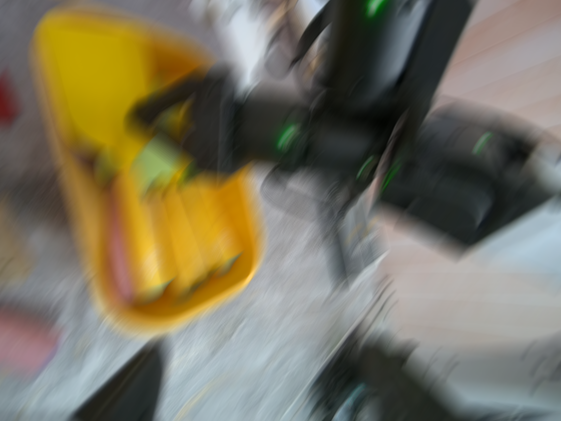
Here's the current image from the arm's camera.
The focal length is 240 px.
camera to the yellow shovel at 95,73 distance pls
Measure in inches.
6.5 inches
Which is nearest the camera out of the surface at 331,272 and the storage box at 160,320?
The storage box at 160,320
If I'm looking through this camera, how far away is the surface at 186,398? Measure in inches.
9.4 inches
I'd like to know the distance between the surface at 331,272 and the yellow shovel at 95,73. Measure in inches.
18.2 inches
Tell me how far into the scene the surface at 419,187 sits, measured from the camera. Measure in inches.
5.5 inches
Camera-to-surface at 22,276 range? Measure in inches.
5.5 inches
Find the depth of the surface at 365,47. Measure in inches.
4.5 inches
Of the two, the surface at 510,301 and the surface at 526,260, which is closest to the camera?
The surface at 526,260
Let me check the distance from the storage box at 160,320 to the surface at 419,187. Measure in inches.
7.9 inches
